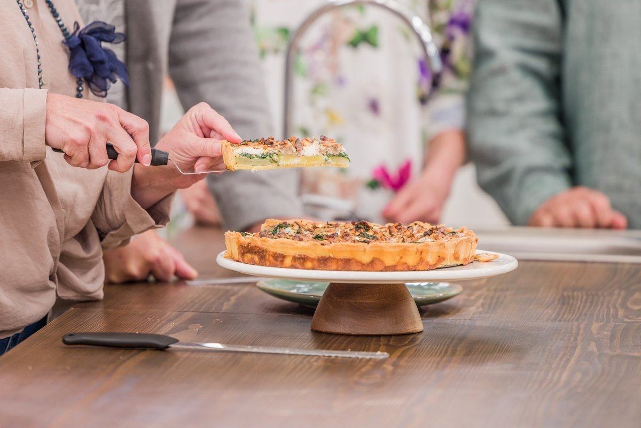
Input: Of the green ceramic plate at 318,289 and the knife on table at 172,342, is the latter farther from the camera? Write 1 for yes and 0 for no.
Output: 0
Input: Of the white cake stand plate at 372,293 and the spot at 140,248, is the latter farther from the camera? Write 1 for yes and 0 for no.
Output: 1
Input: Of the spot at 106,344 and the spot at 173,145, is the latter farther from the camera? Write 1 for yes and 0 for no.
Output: 1
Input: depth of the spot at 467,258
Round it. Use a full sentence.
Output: From the viewpoint of this photo, the spot at 467,258 is 1.2 meters away.
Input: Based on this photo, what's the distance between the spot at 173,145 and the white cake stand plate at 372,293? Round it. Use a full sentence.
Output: The spot at 173,145 and the white cake stand plate at 372,293 are 0.3 meters apart.
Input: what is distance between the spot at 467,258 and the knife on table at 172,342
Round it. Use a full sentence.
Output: The straight-line distance between the spot at 467,258 and the knife on table at 172,342 is 0.3 meters.
